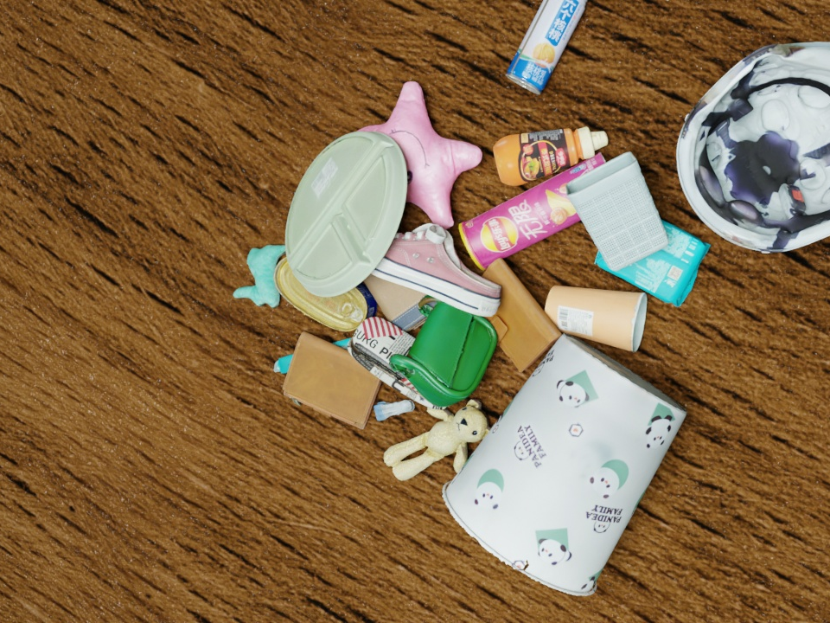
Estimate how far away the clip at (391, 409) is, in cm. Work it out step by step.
Opposite edges: (374, 414), (413, 401)
True size ≈ 5.8 cm
Apparent size = √((413 − 374)² + (414 − 401)²) = 41 px
Focal length ≈ 790 px
Depth = focal length × true size ÷ apparent size = 790 × 5.8 ÷ 41 = 111.8 cm
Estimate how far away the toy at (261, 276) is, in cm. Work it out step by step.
Opposite edges: (271, 244), (271, 307)
True size ≈ 9.1 cm
Apparent size = 307 − 244 = 63 px
Depth = focal length × true size ÷ apparent size = 790 × 9.1 ÷ 63 = 114.1 cm
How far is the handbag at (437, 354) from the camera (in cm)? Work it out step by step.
Opposite edges: (486, 318), (420, 394)
True size ≈ 13.3 cm
Apparent size = √((486 − 420)² + (394 − 318)²) = 101 px
Depth = focal length × true size ÷ apparent size = 790 × 13.3 ÷ 101 = 104.0 cm
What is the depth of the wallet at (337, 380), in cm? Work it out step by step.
Opposite edges: (291, 362), (375, 399)
True size ≈ 13.2 cm
Apparent size = √((375 − 291)² + (399 − 362)²) = 92 px
Depth = focal length × true size ÷ apparent size = 790 × 13.2 ÷ 92 = 113.3 cm
